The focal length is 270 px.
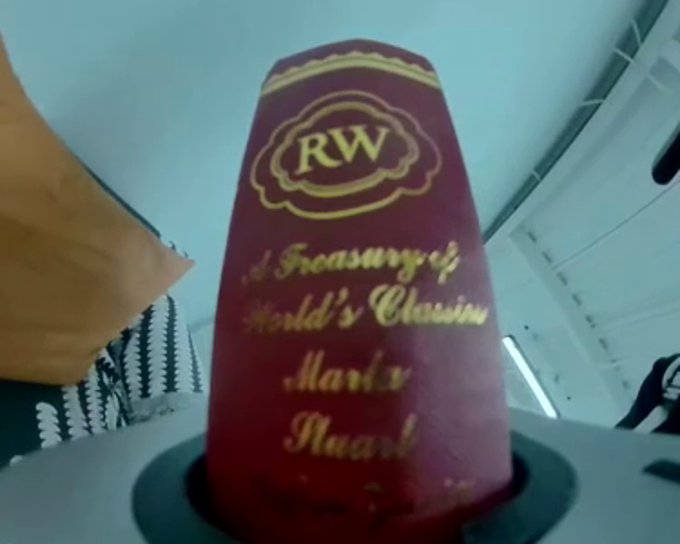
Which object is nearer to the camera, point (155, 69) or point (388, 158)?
point (388, 158)

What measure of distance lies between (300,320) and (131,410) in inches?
25.73

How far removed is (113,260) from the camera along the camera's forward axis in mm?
319

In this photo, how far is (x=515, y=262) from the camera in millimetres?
1942

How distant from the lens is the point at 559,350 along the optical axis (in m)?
1.885

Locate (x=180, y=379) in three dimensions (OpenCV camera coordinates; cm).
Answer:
(-33.7, 22.8, 52.1)

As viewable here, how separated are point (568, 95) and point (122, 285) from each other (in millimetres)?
1599

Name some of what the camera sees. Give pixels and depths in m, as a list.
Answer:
- gilt title (359,320): 0.053 m

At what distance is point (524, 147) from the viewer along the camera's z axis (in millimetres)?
1048

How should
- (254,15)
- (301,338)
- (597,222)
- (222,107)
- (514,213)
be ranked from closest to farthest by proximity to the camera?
(301,338)
(254,15)
(222,107)
(597,222)
(514,213)

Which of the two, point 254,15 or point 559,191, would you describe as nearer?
point 254,15

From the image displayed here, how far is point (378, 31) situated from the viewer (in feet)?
1.251

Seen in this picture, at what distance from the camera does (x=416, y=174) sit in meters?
0.061

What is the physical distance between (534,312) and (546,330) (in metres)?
0.198

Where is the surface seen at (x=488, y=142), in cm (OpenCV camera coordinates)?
(54.5, -47.9, 86.2)

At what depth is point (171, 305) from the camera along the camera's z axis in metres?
0.610

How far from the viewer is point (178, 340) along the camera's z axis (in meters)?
0.573
